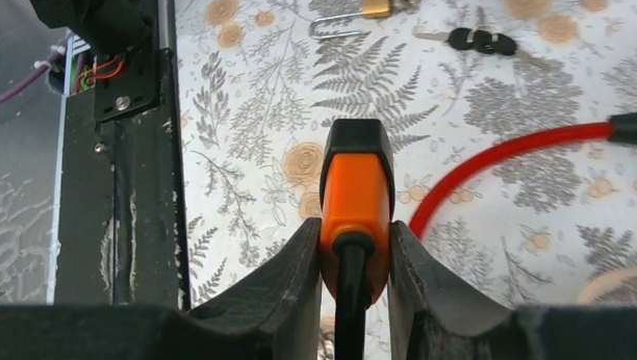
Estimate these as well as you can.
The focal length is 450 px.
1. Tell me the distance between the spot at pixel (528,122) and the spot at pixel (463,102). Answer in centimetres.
approximately 5.3 cm
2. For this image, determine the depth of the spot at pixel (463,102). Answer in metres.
approximately 0.358 m
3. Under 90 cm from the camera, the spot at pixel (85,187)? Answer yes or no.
yes
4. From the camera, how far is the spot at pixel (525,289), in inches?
approximately 11.6 in
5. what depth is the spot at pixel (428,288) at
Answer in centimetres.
approximately 8.5 cm
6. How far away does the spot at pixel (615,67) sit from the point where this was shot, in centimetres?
approximately 32.8 cm
